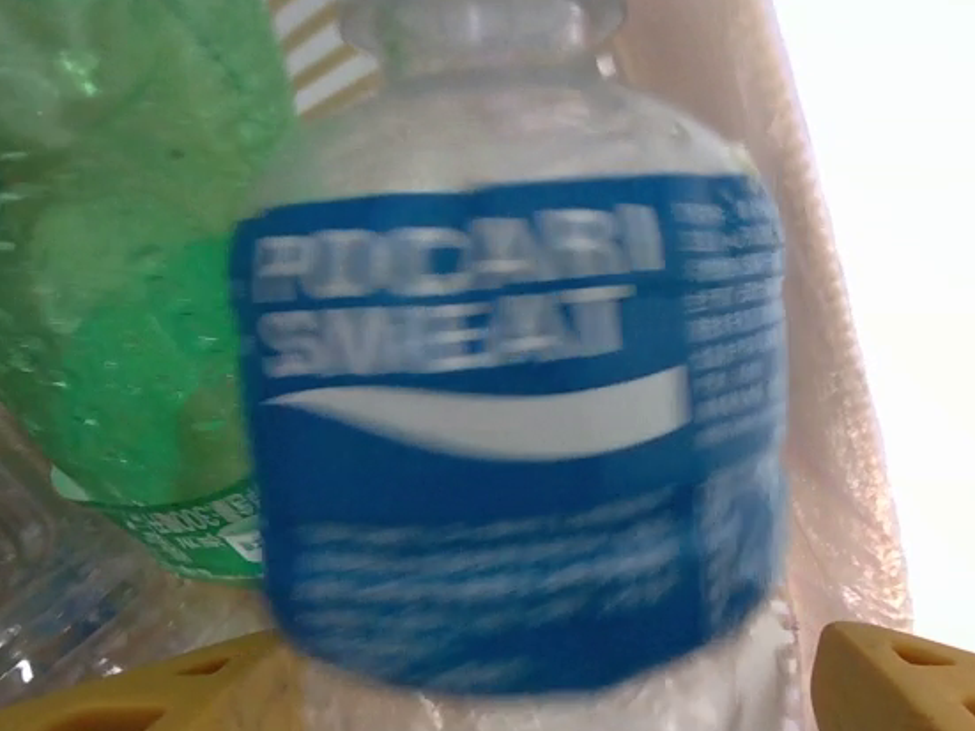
Prompt: in the image, relative to the blue label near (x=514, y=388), is the green bottle left or right? Format: JSON
Response: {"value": "left"}

Prompt: Determine whether a 5.6 cm forward translation of the gripper leaves the fingertips short of the point level with the green bottle. Format: JSON
Response: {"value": false}

